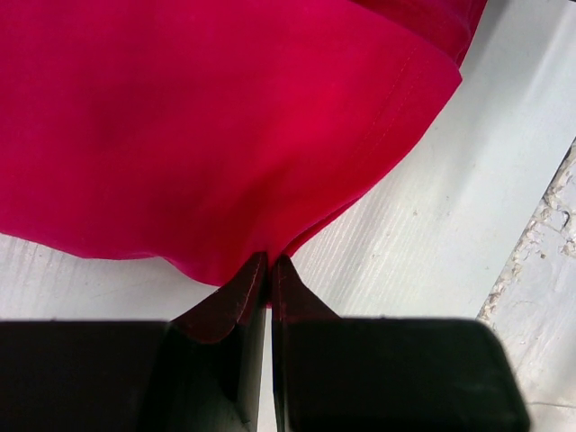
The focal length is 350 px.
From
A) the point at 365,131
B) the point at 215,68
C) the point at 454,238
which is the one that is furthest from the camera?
the point at 454,238

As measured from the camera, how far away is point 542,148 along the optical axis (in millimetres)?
231

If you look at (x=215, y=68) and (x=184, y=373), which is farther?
(x=215, y=68)

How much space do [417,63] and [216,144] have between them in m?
0.096

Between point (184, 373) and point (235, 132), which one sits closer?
point (184, 373)

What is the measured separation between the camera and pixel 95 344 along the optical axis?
3.3 centimetres

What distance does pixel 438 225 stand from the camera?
215 mm

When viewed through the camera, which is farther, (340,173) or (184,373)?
(340,173)

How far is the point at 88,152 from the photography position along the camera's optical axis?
0.430ft

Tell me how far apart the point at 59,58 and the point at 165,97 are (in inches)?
1.40

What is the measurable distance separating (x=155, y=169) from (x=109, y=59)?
42mm

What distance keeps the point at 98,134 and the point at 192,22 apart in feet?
0.176

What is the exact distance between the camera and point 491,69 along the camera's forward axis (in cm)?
19.4

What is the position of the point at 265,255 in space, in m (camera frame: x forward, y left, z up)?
(0.143, 0.008, -0.014)

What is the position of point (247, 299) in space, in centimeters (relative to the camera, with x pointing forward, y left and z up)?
(9.6, 1.0, -2.1)

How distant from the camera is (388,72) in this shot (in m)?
0.151

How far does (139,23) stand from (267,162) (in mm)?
69

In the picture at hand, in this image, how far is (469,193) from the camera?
0.711ft

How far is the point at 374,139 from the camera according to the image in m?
0.160

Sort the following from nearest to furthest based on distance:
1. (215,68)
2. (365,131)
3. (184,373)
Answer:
(184,373), (215,68), (365,131)

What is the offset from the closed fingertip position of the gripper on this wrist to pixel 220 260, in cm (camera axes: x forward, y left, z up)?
(0.7, 2.3, 0.0)

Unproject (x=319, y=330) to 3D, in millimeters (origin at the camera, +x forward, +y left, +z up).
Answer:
(36, -4, -11)

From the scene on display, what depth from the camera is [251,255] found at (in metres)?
0.140

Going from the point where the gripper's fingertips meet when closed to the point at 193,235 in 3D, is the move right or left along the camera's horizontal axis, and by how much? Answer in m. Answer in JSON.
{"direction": "left", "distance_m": 0.034}

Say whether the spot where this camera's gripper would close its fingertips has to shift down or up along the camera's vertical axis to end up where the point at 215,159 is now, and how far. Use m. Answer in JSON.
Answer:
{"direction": "up", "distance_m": 0.043}

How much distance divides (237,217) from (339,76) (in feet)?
0.243

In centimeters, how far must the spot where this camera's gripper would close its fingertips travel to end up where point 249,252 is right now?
1.1
